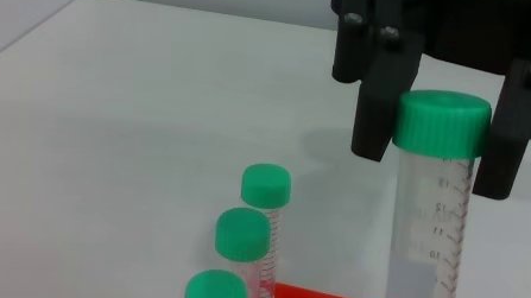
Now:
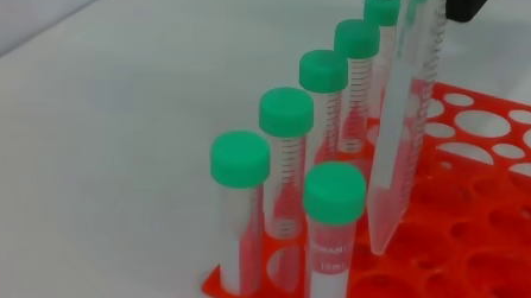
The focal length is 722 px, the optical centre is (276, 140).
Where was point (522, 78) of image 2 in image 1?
[379, 237]
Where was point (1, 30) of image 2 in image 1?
out of view
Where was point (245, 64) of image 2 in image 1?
[47, 253]
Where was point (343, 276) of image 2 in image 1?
out of view
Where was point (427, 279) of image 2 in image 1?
out of view
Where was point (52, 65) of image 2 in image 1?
out of view
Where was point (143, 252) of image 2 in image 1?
out of view
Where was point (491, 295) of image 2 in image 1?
out of view
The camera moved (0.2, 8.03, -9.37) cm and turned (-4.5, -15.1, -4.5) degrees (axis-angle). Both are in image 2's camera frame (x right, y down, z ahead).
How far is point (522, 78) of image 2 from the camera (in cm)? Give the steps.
In image 1: (379, 237)
Lens distortion: small
Corrected for the turn = (379, 237) rotated by (4.5, 15.1, 4.5) degrees = (577, 201)
Shift in y = 201 - 78 = 123 px
Pixels from centre = 201 - 140 = 61 px
Depth = (focal length · move down - pixels from centre · move ahead) / shift = (722 · 8.03 - 61 · (-9.37)) / 123 = (5797.66 - (-571.57)) / 123 = 6369.23 / 123 = 51.8 cm
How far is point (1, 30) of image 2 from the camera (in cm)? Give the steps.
In image 1: out of view, so can't triangulate
Depth ≈ 52.8 cm
